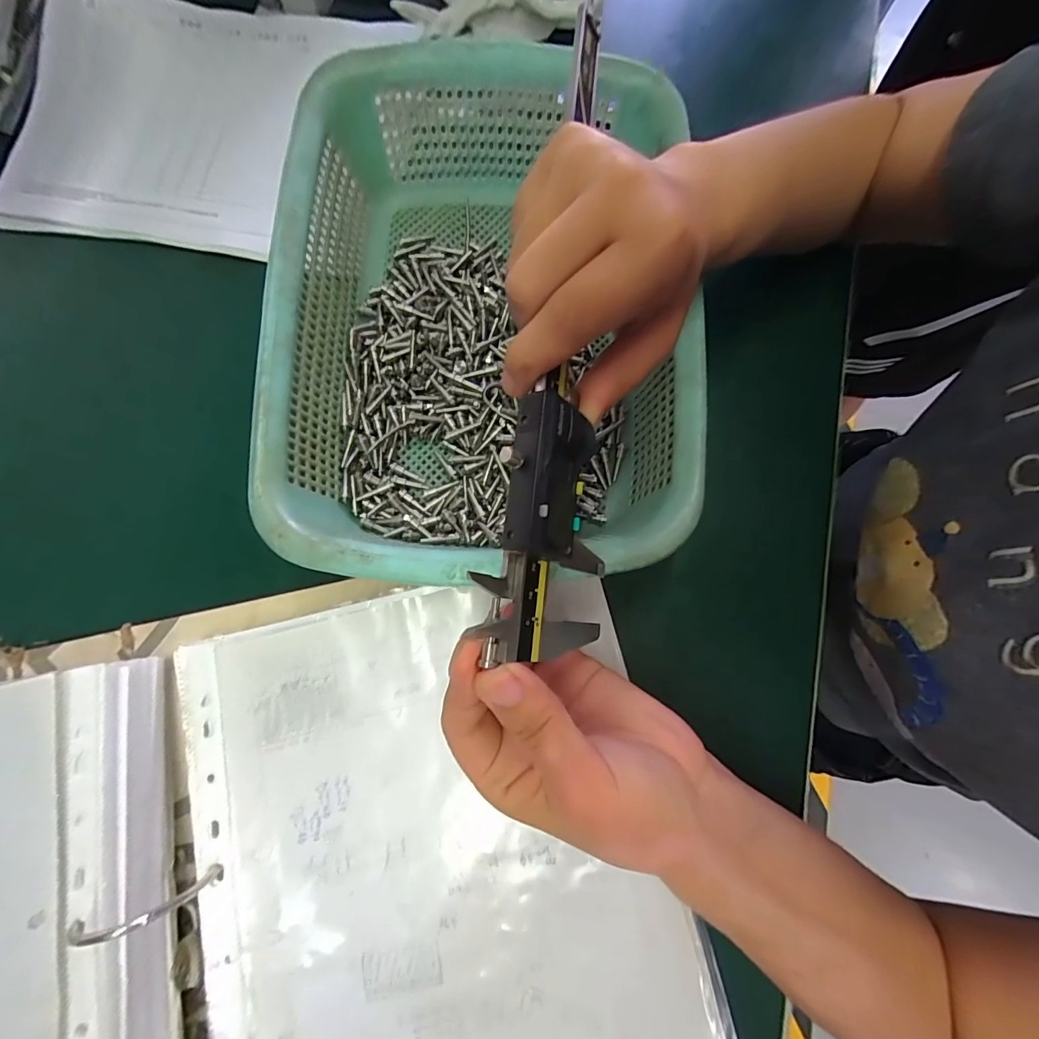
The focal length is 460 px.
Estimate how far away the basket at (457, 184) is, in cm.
26.4
